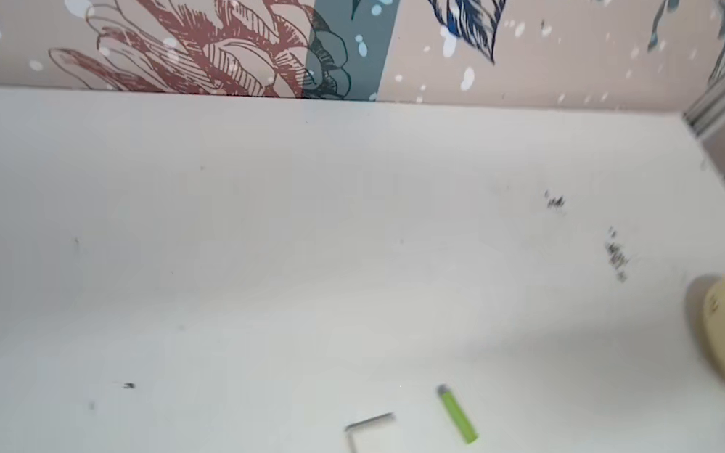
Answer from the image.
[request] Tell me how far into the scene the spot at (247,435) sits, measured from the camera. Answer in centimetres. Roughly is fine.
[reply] 34 centimetres
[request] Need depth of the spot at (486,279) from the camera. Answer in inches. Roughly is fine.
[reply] 19 inches
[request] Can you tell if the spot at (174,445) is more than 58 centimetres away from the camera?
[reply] no
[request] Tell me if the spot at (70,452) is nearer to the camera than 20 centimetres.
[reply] no
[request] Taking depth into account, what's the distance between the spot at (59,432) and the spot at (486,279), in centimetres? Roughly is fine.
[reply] 36 centimetres
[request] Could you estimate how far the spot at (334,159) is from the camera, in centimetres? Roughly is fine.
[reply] 50 centimetres
